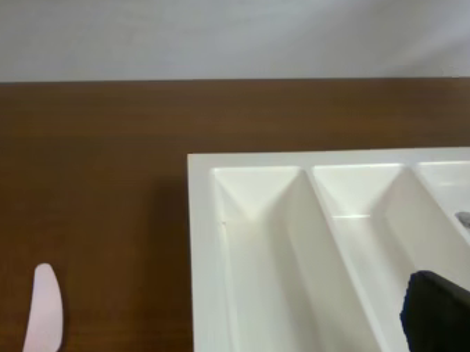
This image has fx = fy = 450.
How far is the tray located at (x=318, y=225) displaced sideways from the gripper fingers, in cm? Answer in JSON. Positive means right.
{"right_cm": 8.7}
